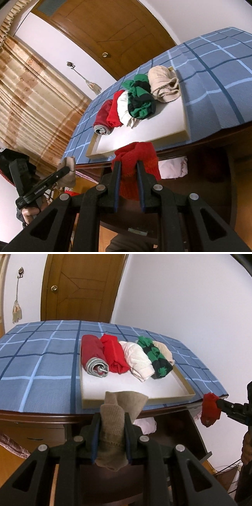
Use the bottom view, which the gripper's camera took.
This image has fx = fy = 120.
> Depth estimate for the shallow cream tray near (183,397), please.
approximately 29.0 centimetres
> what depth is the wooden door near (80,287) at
approximately 92.6 centimetres
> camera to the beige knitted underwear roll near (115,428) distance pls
approximately 9.1 centimetres
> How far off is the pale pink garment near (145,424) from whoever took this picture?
approximately 37.4 centimetres
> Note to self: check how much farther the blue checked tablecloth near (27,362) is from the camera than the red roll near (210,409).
approximately 4.5 centimetres
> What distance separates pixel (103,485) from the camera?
approximately 21.5 centimetres
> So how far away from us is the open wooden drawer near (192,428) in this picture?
approximately 36.5 centimetres
